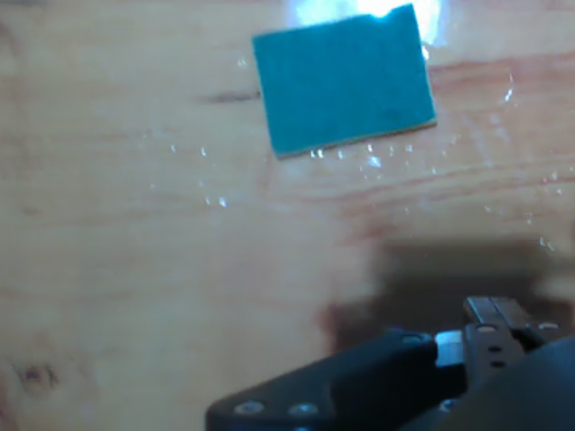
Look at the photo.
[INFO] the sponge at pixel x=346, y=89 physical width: 9 cm
